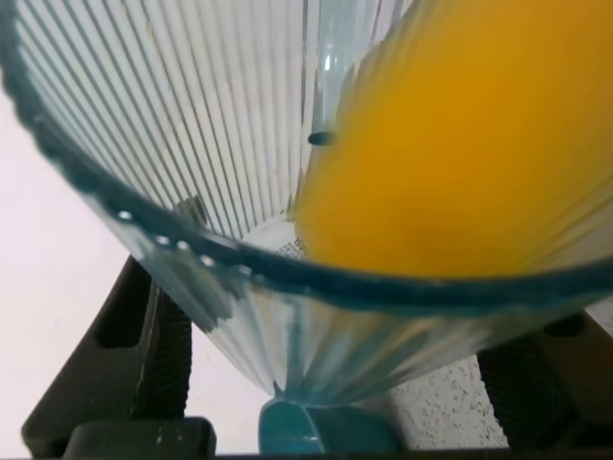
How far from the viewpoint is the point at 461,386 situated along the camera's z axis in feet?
0.910

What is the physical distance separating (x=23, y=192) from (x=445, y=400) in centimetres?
38.3

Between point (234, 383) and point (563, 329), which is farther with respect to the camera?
point (234, 383)

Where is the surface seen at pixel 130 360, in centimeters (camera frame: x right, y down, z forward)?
(-3.1, 2.3, 7.2)

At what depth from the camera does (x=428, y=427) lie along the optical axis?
313mm

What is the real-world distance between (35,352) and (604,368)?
1.624 ft

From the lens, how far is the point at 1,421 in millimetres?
449

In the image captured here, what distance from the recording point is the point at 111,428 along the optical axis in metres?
0.059

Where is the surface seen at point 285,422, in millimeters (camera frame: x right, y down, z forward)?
(-22, 199, 425)

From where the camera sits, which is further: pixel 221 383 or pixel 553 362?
pixel 221 383

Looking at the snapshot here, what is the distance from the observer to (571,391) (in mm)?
66

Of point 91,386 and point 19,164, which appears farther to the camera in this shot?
point 19,164

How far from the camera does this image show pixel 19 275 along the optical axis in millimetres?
380

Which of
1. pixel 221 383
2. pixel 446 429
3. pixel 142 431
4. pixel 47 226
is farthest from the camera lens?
pixel 221 383

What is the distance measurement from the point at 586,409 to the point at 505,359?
20 millimetres

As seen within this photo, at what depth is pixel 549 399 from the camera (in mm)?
70

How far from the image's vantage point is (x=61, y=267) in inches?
15.09

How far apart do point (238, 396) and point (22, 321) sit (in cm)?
27.3

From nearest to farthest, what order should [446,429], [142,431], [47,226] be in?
1. [142,431]
2. [446,429]
3. [47,226]

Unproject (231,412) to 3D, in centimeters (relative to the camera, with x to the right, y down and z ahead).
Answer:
(-10.2, 24.7, 55.7)

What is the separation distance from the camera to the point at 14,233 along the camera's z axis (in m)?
0.363

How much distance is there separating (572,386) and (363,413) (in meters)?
0.320
